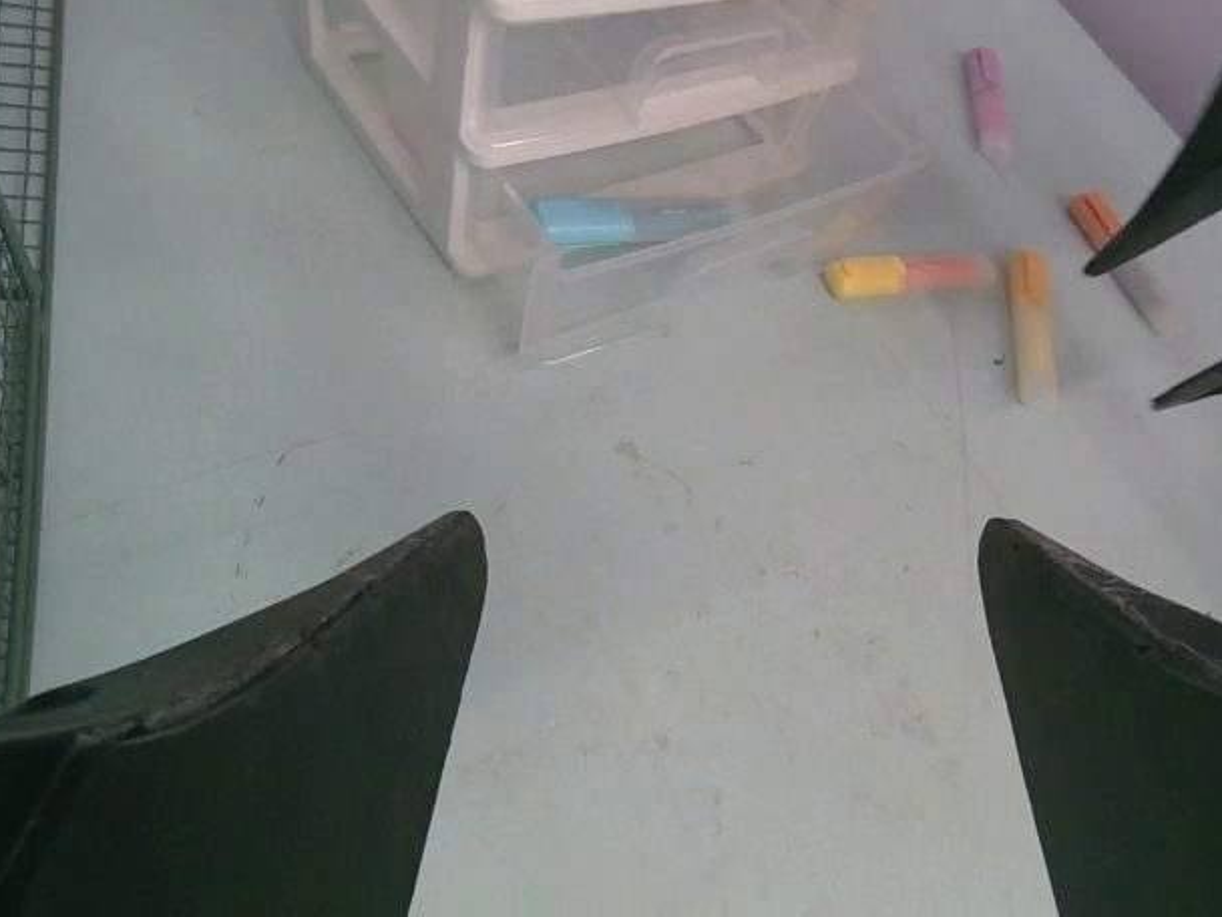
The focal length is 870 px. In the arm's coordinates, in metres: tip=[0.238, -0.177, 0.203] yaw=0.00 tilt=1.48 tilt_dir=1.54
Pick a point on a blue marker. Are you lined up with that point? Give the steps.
Blue marker: at (634, 220)
Where the gripper would land if lowered vertically: (538, 784)
Error right in the picture ~ 0.008 m
Error up in the picture ~ 0.254 m
Picture right, in the arm's axes = (cos(yaw), sin(yaw)) = (cos(0.00), sin(0.00)) = (1.000, 0.000)
Picture up, in the arm's axes = (-sin(yaw), cos(yaw)) = (0.000, 1.000)
Move = error right * picture right + error up * picture up = 0.008 * (1.000, 0.000) + 0.254 * (0.000, 1.000) = (0.008, 0.254) m
New position = tip + move = (0.238, -0.177) + (0.008, 0.254) = (0.246, 0.077) m
Length of the move = sqrt(0.008**2 + 0.254**2) = 0.254 m
Lined up (within 0.02 m)? 0.254 >= 0.02, so no
